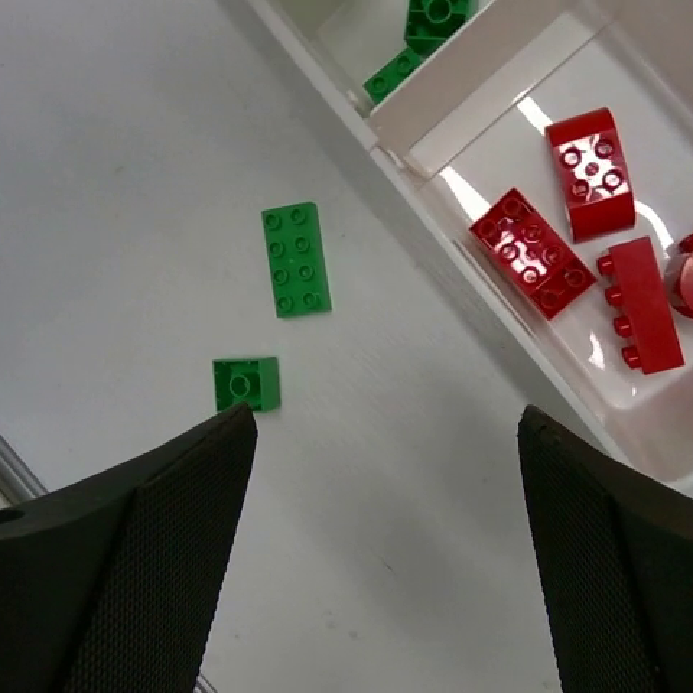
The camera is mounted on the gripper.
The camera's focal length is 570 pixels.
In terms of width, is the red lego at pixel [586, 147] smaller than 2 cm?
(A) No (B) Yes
A
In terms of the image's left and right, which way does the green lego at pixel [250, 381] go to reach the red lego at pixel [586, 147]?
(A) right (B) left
A
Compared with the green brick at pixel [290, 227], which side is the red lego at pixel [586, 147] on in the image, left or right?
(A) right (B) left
A
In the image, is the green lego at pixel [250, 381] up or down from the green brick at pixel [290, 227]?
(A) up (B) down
B
